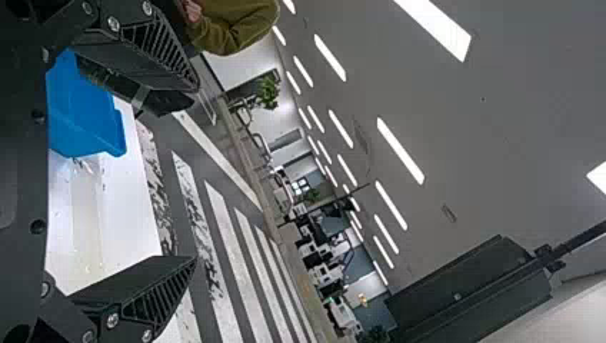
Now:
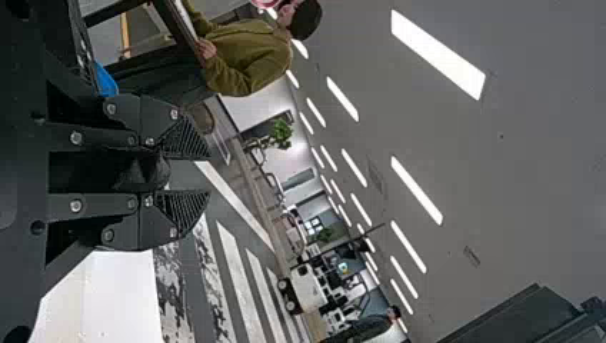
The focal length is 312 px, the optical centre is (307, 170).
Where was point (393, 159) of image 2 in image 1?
[379, 120]
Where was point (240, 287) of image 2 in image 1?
[230, 244]
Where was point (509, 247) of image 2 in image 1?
[483, 205]
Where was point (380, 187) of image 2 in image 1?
[366, 148]
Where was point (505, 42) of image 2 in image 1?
[492, 2]
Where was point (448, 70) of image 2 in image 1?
[435, 31]
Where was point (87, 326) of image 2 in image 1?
[106, 257]
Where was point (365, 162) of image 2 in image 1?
[351, 123]
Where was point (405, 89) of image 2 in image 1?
[392, 49]
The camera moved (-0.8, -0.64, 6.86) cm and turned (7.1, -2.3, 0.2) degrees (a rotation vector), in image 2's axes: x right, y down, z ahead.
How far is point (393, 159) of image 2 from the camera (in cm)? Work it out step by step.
Same point in image 1: (379, 120)
Lens distortion: small
Without the rotation = (379, 120) rotated by (-7.1, 2.3, -0.2) degrees = (391, 159)
Shift in x = 391 − 393 = -2 px, too small to triangulate
Depth by eye ≈ 518.1 cm
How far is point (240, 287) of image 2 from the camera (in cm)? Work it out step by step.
Same point in image 1: (230, 244)
Lens distortion: small
Without the rotation = (230, 244) rotated by (-7.1, 2.3, -0.2) degrees = (241, 286)
Shift in x = 241 − 240 = 1 px, too small to triangulate
Depth by eye ≈ 346.5 cm
